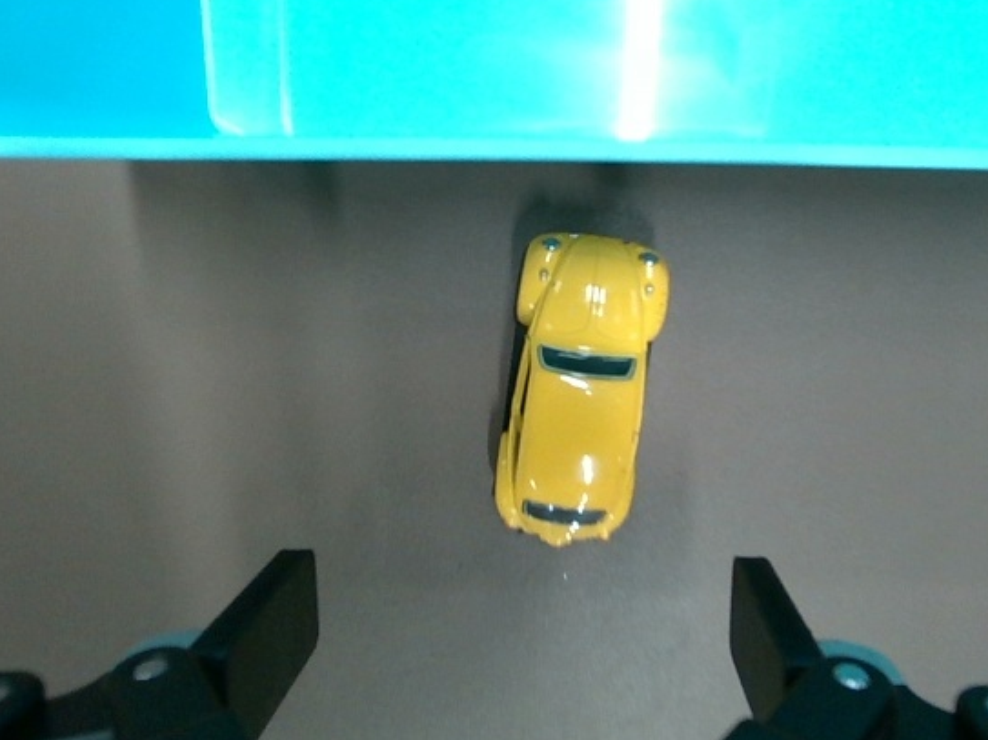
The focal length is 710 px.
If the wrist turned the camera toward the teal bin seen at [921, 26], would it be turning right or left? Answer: right
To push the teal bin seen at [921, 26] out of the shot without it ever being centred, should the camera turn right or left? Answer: left
